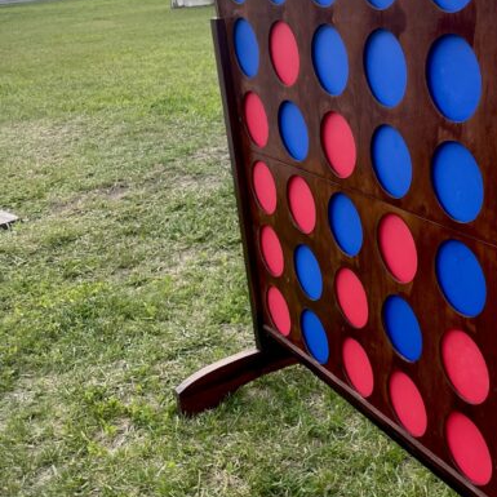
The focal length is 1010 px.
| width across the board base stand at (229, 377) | 0.09 m |
